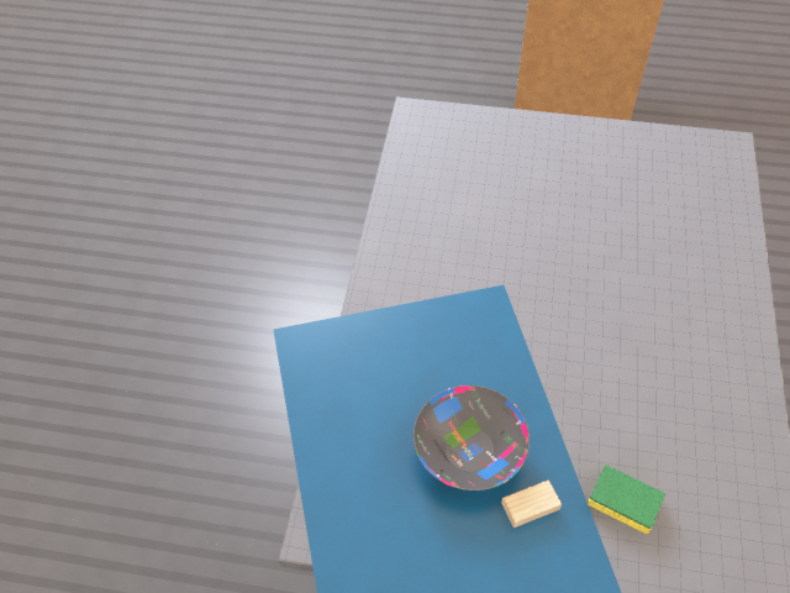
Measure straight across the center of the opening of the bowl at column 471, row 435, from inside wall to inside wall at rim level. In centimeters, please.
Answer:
15.8
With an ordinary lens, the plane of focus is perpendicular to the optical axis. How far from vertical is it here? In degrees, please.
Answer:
54
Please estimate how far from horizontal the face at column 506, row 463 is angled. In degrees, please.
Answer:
41
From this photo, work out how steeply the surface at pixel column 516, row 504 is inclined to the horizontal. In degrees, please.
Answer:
1
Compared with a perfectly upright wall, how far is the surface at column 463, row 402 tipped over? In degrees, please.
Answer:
48
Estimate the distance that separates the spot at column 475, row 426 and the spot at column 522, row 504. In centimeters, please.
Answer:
13.7
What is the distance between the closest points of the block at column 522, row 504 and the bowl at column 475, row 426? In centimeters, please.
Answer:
2.2
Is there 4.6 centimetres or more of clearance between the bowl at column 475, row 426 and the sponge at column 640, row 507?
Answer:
Yes
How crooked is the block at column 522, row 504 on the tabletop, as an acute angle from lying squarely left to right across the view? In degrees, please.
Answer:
21
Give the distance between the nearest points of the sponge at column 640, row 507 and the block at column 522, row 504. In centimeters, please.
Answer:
3.9
